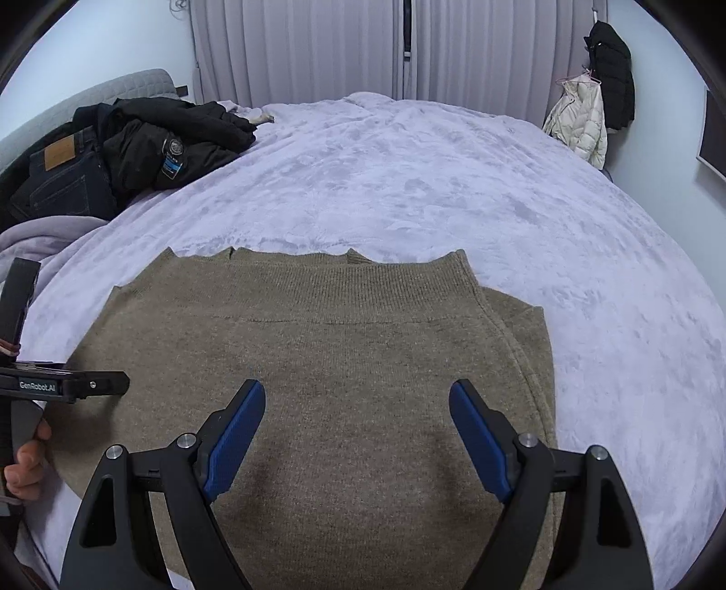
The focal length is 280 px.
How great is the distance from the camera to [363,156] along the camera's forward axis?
46.4 cm

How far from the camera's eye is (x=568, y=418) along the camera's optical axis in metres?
0.14

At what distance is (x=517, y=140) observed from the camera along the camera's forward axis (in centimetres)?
57.9

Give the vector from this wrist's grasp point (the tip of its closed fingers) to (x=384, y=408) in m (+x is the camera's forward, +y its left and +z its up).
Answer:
(0.037, -0.017, -0.025)

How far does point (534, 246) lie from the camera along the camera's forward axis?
267mm

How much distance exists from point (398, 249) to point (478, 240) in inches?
3.62

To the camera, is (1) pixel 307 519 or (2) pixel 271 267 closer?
(1) pixel 307 519

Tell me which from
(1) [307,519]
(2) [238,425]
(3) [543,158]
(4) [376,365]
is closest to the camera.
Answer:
(2) [238,425]

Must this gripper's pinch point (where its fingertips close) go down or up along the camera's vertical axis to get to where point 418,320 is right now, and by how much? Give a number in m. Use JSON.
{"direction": "up", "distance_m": 0.028}

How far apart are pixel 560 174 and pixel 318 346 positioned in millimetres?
653

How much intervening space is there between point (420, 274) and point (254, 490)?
0.21 meters

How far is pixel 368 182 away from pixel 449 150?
25.7cm

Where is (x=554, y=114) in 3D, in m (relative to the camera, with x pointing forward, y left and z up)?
(1.086, -1.258, 1.235)

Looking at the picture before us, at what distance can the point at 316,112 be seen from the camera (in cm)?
85.0

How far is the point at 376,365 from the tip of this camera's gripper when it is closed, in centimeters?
6.0

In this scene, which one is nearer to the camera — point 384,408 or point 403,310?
point 384,408

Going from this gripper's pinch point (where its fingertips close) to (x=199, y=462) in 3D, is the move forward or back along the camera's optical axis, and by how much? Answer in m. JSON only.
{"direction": "back", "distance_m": 0.067}

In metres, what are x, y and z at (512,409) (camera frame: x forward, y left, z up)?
(0.153, -0.102, -0.065)

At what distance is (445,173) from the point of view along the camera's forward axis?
15.80 inches

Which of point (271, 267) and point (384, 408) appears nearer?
point (384, 408)

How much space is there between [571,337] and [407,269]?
0.537 feet

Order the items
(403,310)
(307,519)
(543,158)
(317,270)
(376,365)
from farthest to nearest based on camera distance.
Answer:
(543,158), (317,270), (403,310), (376,365), (307,519)

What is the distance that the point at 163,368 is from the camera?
18.6 cm

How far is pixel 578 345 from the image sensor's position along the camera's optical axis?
0.597 ft

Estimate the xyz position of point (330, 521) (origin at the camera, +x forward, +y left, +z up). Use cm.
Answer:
(11.8, 1.3, -11.4)

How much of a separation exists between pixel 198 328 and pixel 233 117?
23.31 inches

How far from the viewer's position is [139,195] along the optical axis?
1.533 feet
